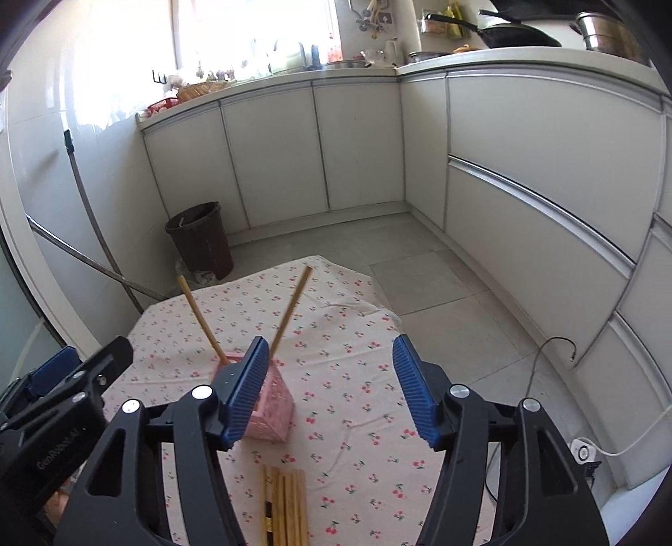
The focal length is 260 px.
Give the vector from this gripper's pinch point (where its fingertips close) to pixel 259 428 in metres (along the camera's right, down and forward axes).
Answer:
(-0.082, 0.135, 0.121)

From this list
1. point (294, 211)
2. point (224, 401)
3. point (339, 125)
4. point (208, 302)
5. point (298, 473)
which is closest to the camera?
point (224, 401)

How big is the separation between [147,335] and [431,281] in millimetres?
894

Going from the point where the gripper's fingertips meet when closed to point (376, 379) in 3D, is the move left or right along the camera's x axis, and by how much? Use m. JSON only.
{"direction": "right", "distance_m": 0.063}

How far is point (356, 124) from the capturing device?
3.350 ft

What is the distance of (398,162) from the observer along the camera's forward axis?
1.17 metres

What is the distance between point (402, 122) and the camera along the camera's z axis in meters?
1.04

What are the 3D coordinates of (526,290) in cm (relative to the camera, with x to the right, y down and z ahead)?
(54.7, 3.7, 57.4)

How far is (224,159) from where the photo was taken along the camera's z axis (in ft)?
3.27

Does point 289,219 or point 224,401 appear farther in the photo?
point 289,219

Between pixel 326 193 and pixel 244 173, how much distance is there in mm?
404

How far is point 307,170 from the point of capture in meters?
1.12

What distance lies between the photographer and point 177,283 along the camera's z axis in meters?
1.01

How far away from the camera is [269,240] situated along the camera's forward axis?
4.227ft

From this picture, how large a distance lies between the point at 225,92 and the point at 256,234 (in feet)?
2.36

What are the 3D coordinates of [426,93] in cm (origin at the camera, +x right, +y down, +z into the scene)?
(36.7, -71.1, 76.0)

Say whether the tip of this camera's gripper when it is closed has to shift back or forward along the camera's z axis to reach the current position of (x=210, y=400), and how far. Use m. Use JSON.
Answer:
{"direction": "back", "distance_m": 0.060}

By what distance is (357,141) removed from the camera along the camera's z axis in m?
1.07

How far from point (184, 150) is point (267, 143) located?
1.270 feet

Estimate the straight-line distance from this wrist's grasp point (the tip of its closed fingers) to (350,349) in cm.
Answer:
27.7

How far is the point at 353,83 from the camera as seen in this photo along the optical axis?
904mm

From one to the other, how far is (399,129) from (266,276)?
3.208ft

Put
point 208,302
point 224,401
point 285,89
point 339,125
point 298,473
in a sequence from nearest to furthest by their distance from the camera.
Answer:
1. point 224,401
2. point 298,473
3. point 208,302
4. point 285,89
5. point 339,125

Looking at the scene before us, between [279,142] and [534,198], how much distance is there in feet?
3.25

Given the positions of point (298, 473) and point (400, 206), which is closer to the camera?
point (298, 473)

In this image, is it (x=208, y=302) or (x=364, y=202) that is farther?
(x=364, y=202)

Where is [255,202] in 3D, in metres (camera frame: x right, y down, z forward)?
(-0.357, -0.357, 1.155)
